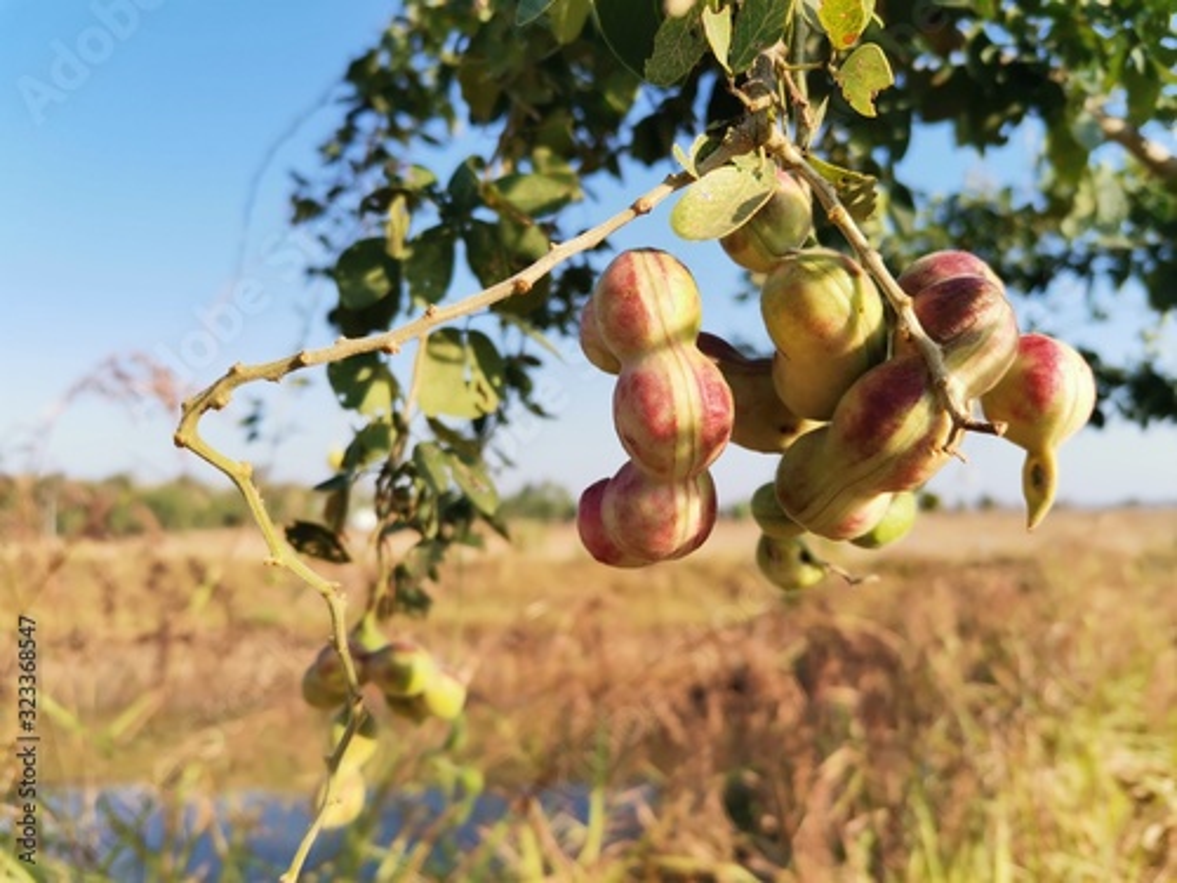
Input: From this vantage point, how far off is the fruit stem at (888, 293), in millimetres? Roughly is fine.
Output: 308 millimeters
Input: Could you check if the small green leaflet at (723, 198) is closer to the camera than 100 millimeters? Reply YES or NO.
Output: NO
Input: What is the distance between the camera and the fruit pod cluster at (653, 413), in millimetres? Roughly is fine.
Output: 325 millimeters
